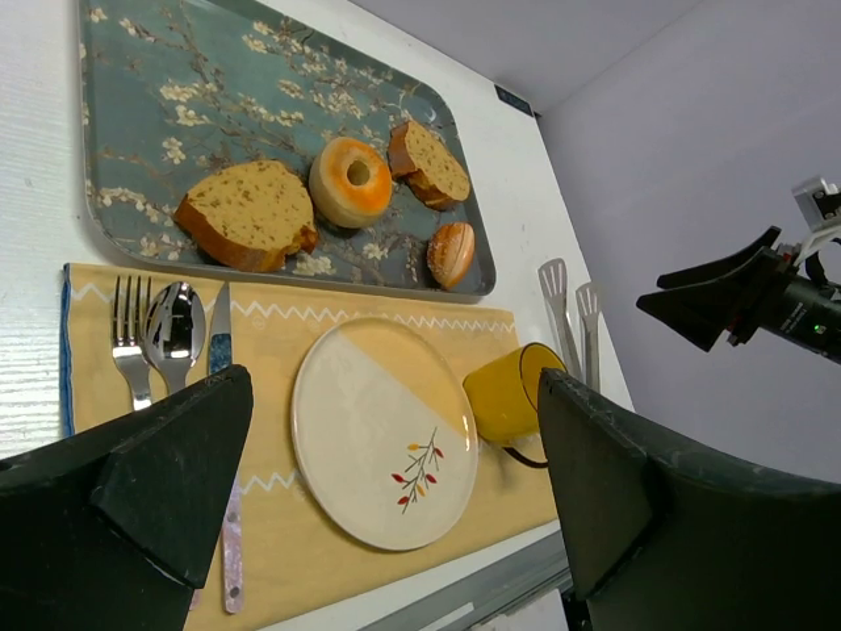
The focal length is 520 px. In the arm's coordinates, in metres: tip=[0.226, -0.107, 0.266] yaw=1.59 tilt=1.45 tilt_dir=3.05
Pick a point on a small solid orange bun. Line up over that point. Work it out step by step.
Small solid orange bun: at (348, 174)
Spot straight below the gripper: (129, 497)
Gap right in the picture ≈ 0.115 m
Gap up in the picture ≈ 0.322 m
Picture right, in the arm's axes = (cos(yaw), sin(yaw)) = (cos(1.59), sin(1.59)) = (-0.019, 1.000)
Picture up, in the arm's axes = (-sin(yaw), cos(yaw)) = (-1.000, -0.019)
Move = gap right × picture right + gap up × picture up = 0.115 × (-0.019, 1.000) + 0.322 × (-1.000, -0.019) = (-0.324, 0.109) m
Goal = tip + move = (0.226, -0.107) + (-0.324, 0.109) = (-0.098, 0.002) m
Length of the move = √((-0.324)² + 0.109²) = 0.342 m
Lined up already (within 0.02 m)? 0.342 ≥ 0.02, so no
